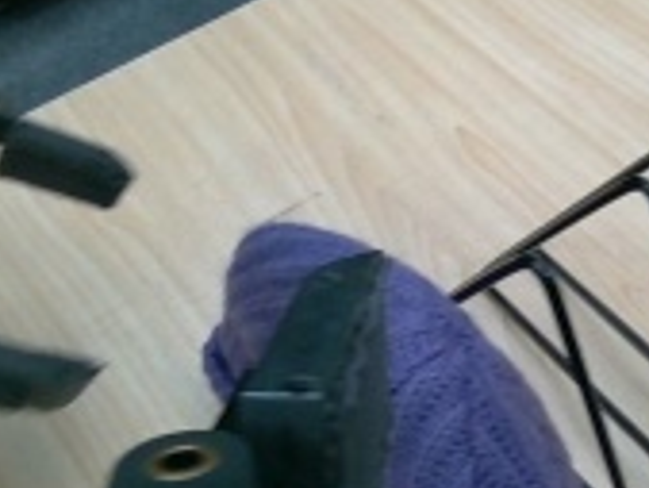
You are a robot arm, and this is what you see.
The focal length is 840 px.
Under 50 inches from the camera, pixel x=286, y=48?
Yep.

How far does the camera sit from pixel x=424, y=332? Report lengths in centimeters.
It's about 15.4 centimeters away.

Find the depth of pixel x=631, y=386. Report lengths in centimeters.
Maybe 32.7 centimeters.

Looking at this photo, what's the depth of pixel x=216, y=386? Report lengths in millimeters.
Somewhere near 351 millimeters.

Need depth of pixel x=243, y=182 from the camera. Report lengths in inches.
Estimated at 16.9 inches.

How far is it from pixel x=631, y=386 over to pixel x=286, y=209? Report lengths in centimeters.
I'd say 18.4 centimeters.

